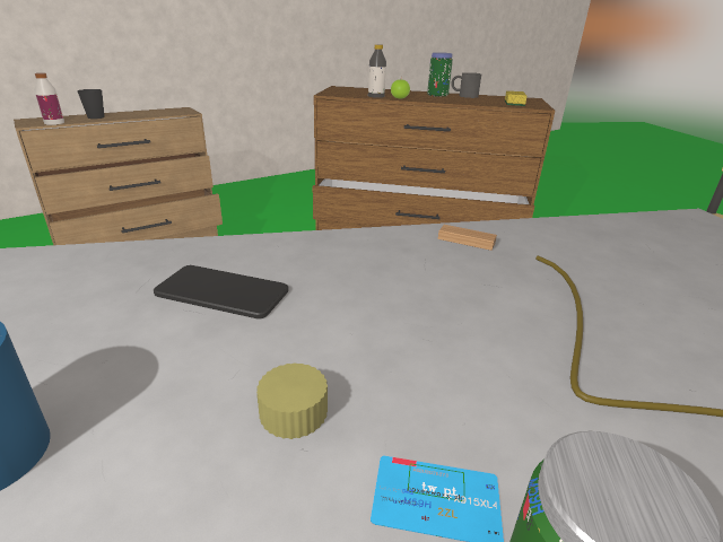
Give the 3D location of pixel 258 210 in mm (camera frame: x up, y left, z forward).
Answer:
(353, 604, 2663)

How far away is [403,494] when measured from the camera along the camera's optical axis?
0.32 metres

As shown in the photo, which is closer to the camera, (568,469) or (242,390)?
(568,469)

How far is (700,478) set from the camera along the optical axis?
338 millimetres

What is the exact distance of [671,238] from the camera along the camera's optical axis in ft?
2.36

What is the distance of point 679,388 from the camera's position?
0.42 m

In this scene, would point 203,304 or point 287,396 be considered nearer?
point 287,396

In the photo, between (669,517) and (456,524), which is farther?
(456,524)

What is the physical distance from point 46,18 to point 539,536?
2.89 m

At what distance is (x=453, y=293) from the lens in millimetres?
555

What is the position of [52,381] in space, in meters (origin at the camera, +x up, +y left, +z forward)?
(-0.097, 0.273, 0.403)

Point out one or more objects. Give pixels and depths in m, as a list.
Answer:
- phone (223,291): 0.525 m
- cap (293,400): 0.354 m
- block (467,237): 0.668 m

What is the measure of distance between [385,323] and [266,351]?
0.13m

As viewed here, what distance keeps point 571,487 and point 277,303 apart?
1.198 ft

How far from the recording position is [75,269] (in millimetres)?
575

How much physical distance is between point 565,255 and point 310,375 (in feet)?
1.47

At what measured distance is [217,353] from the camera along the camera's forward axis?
1.451 feet

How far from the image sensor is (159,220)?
1653 millimetres
